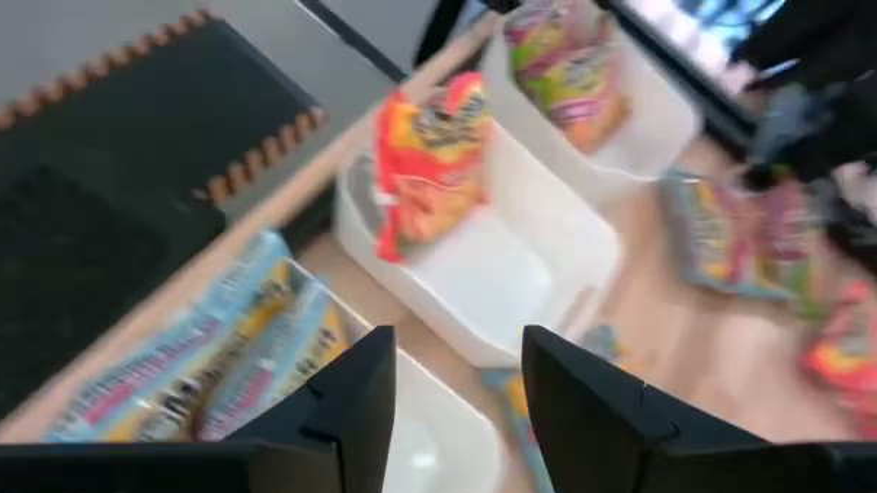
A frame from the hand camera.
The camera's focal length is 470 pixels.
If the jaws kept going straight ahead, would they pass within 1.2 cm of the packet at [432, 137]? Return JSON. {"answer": false}
